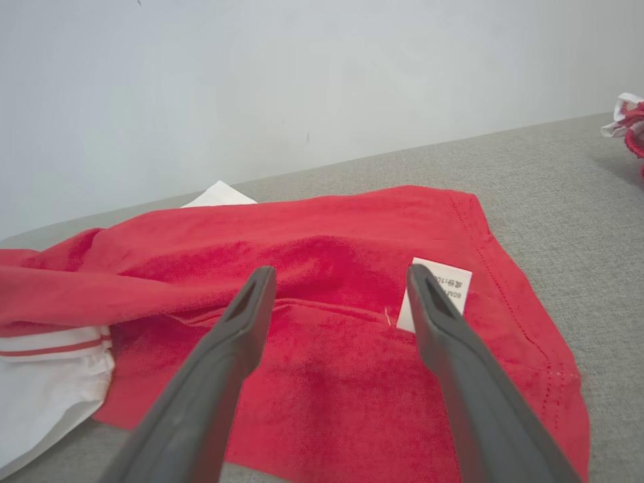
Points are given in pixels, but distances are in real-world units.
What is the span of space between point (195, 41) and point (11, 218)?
0.587 metres

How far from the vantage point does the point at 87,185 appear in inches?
27.12

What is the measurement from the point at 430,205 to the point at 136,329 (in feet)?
0.671

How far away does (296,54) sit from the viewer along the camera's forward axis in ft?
1.734

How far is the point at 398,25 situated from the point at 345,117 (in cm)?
15.0

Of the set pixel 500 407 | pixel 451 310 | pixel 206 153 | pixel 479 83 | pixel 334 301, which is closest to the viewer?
pixel 500 407

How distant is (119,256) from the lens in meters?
0.223

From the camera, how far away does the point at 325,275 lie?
0.181 meters

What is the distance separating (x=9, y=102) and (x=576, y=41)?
94.8 centimetres

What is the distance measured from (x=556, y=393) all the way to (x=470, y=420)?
0.305ft

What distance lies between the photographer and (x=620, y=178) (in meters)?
0.232

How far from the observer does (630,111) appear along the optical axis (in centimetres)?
21.4

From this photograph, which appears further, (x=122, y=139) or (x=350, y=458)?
(x=122, y=139)

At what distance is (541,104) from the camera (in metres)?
0.509

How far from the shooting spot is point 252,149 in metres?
0.614

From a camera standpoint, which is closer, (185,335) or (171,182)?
(185,335)

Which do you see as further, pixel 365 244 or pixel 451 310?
pixel 365 244

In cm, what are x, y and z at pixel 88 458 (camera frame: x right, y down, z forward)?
(-12.2, 11.3, 16.7)

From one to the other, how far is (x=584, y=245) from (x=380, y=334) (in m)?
0.149

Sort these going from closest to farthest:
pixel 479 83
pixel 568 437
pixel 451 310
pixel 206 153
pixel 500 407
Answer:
pixel 500 407 < pixel 451 310 < pixel 568 437 < pixel 479 83 < pixel 206 153

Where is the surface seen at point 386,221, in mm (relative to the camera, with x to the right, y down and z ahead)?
(43, -14, 213)

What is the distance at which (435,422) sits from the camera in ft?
0.406

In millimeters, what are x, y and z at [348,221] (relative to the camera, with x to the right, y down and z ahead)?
(18, -13, 216)
